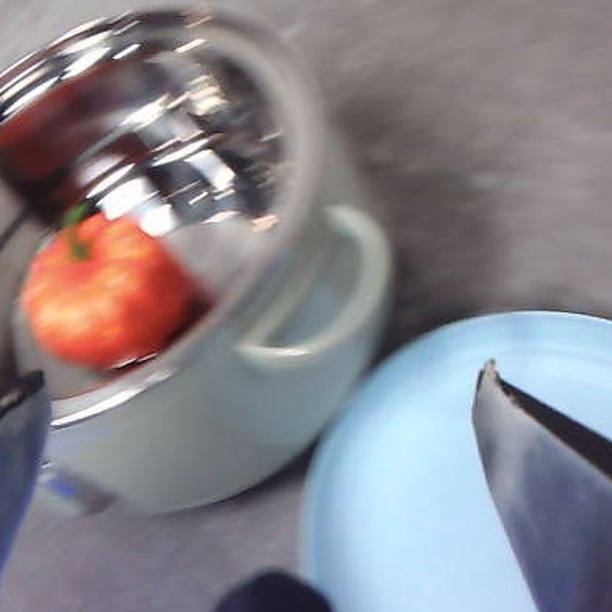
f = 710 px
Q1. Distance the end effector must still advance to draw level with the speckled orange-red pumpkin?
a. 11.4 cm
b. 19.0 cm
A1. b

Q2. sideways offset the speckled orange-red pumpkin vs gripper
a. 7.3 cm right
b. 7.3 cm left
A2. b

